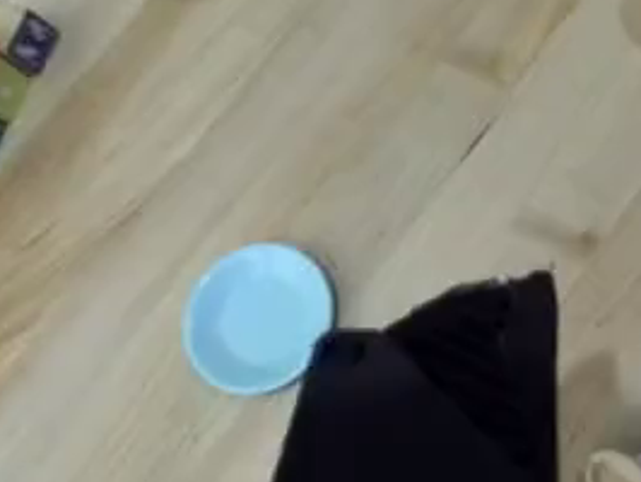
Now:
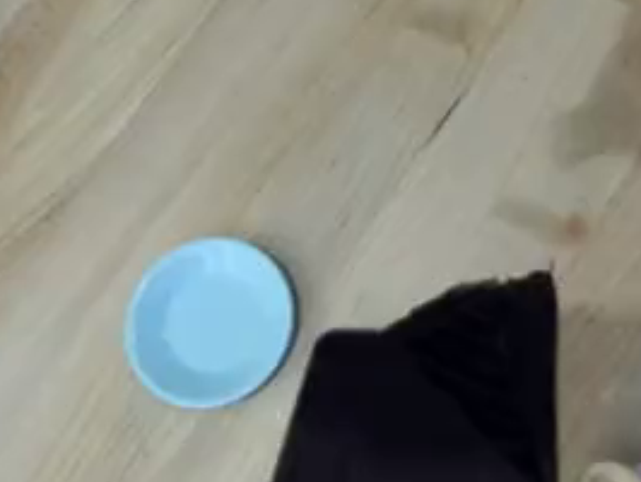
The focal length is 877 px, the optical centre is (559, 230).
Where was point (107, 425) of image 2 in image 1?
[163, 408]
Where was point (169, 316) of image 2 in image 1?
[224, 312]
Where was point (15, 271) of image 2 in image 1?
[91, 270]
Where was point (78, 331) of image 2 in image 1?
[142, 324]
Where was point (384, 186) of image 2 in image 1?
[418, 201]
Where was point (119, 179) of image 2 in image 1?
[186, 191]
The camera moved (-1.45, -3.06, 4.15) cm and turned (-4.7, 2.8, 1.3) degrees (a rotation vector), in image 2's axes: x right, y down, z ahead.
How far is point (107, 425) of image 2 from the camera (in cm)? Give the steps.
Same point in image 1: (163, 408)
Lens distortion: small
Corrected for the turn = (163, 408) rotated by (4.7, -2.8, -1.3) degrees = (120, 347)
Shift in y = 347 - 425 = -78 px
Pixels from centre = 347 - 230 = 117 px
Depth = (focal length * move down - pixels from centre * move ahead) / shift = (877 * (-3.06) - 117 * 4.15) / (-78) = (-2683.62 - 485.55) / (-78) = -3169.17 / (-78) = 40.6 cm
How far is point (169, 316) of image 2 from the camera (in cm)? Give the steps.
Same point in image 1: (224, 312)
Lens distortion: small
Corrected for the turn = (224, 312) rotated by (4.7, -2.8, -1.3) degrees = (177, 249)
Shift in y = 249 - 316 = -67 px
Pixels from centre = 249 - 230 = 19 px
Depth = (focal length * move down - pixels from centre * move ahead) / shift = (877 * (-3.06) - 19 * 4.15) / (-67) = (-2683.62 - 78.85) / (-67) = -2762.47 / (-67) = 41.2 cm
